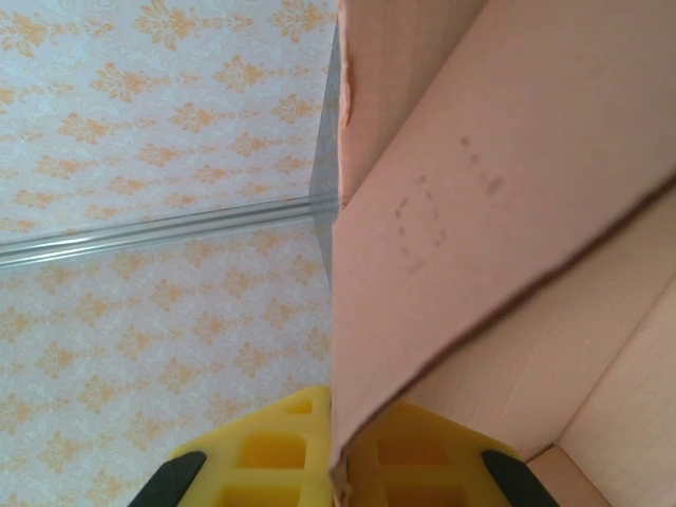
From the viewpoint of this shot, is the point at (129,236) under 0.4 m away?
No

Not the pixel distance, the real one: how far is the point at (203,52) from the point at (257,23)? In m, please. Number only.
0.064

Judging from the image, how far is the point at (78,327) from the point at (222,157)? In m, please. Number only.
0.385

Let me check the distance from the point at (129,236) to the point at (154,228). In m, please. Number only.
0.044

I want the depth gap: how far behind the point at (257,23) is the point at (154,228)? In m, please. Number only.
0.341

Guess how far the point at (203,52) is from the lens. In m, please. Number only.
0.415

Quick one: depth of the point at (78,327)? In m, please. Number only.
0.687

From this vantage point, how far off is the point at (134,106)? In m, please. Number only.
0.464

